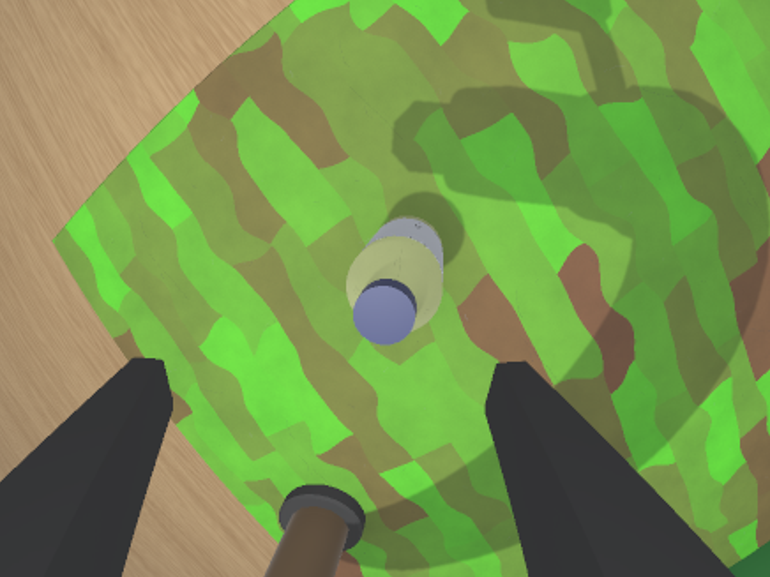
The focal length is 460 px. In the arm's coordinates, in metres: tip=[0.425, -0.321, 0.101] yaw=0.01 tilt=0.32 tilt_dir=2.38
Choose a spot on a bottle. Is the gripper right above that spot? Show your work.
Bottle: pixel (403, 267)
Spot straight below the gripper: (397, 248)
Offset right in the picture ≈ 0.005 m
Offset up in the picture ≈ -0.007 m
Picture right, in the arm's axes = (cos(yaw), sin(yaw)) = (cos(0.01), sin(0.01)) = (1.000, 0.010)
Picture up, in the arm's axes = (-sin(yaw), cos(yaw)) = (-0.010, 1.000)
Move = offset right · picture right + offset up · picture up = 0.005 · (1.000, 0.010) + (-0.007) · (-0.010, 1.000) = (0.005, -0.007) m
New position = tip + move = (0.425, -0.321) + (0.005, -0.007) = (0.430, -0.328) m
Length of the move = √(0.005² + (-0.007)²) = 0.009 m
Lined up (within 0.02 m)? 0.009 < 0.02, so yes
